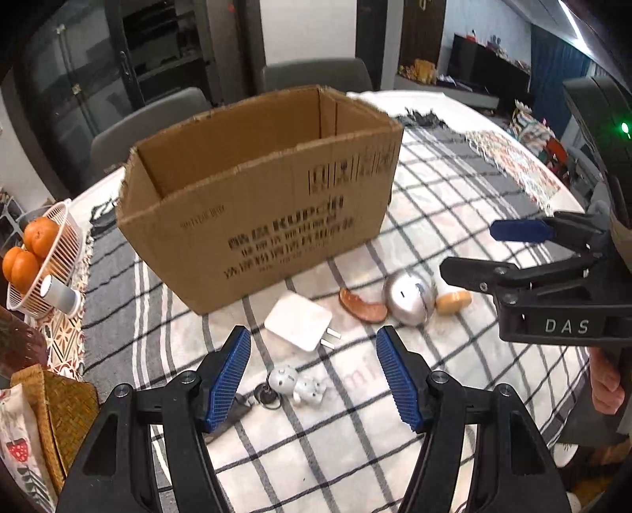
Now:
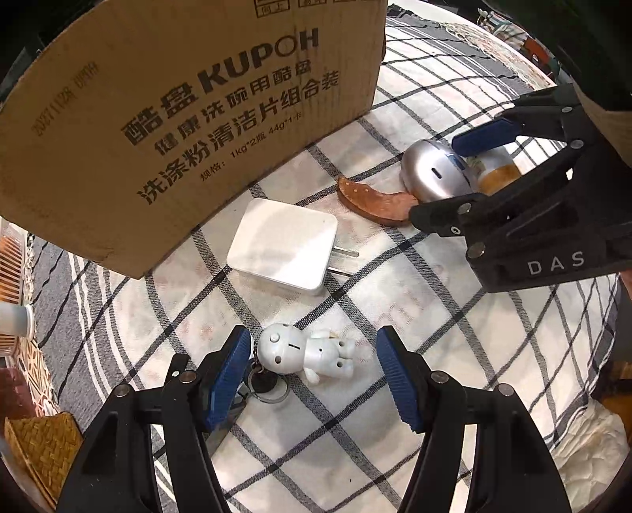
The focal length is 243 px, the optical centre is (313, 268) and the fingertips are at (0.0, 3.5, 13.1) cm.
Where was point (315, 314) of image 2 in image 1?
[307, 366]
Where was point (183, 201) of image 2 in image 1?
[245, 281]
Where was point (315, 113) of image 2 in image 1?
[335, 241]
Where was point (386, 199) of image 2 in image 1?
[367, 306]
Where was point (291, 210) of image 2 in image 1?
[307, 302]
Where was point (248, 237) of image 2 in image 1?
[278, 312]
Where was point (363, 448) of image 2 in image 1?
[318, 457]
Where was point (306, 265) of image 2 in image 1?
[308, 335]
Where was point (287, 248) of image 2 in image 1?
[300, 323]
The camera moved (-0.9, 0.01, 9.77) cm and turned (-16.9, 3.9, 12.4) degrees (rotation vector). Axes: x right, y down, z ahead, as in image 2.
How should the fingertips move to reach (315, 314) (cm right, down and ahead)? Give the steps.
In image 1: (307, 366)
Lens distortion: too large to triangulate
Depth ≈ 14.0 cm
Right of the camera = (x - centre x) × depth / focal length = (315 - 313) × 14.0 / 243 = 0.1 cm
Down from the camera = (y - centre y) × depth / focal length = (314 - 268) × 14.0 / 243 = 2.7 cm
From the fingertips = (right, down, depth) - fingertips = (0.1, 2.7, 14.0) - (0.0, 3.5, 13.1) = (0.1, -0.8, 0.9) cm
Between the fingers? maybe
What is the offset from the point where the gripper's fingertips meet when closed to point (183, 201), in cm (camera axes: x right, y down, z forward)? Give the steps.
In image 1: (245, 281)
Lens distortion: too large to triangulate
Depth ≈ 12.3 cm
Right of the camera ≈ -7.5 cm
Down from the camera ≈ -3.9 cm
From the fingertips = (right, down, depth) - fingertips = (-7.5, -3.9, 12.3) - (0.0, 3.5, 13.1) = (-7.5, -7.4, -0.8) cm
Between the fingers? no
